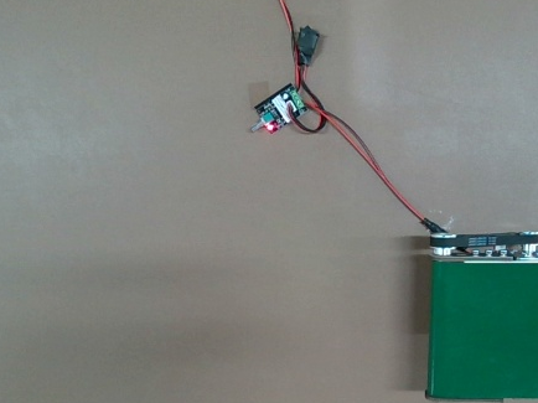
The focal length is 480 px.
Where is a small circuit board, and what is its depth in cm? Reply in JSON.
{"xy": [275, 112], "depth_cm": 53.7}
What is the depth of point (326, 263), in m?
0.567
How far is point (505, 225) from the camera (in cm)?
55.1
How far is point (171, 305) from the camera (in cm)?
58.2
